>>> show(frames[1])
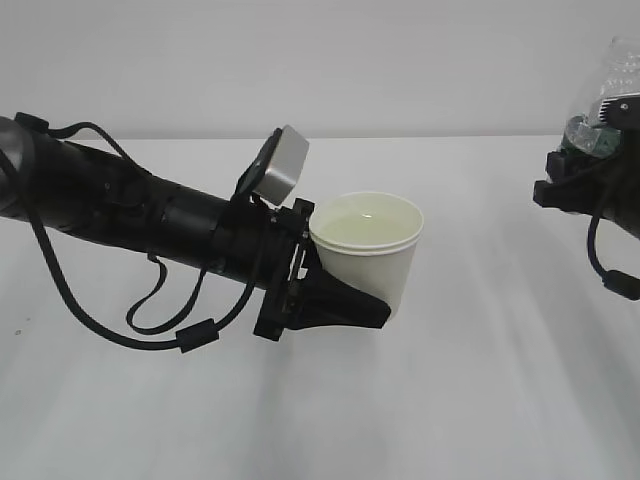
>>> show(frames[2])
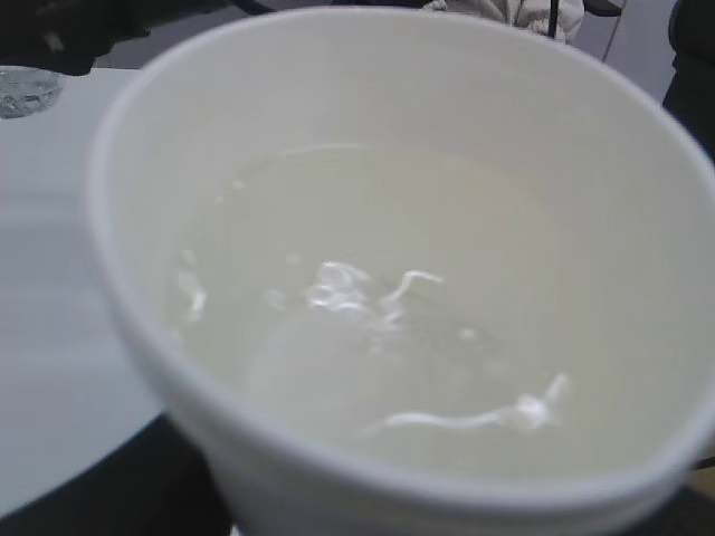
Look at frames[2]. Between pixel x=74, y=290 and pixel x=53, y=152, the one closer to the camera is pixel x=74, y=290.
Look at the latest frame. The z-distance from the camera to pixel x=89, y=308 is 0.322 m.
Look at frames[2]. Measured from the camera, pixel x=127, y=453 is 0.081 m away.
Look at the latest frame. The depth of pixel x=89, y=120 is 0.503 m.
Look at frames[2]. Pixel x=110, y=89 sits 0.556 m from the camera.
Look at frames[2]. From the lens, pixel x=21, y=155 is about 0.446 m away.
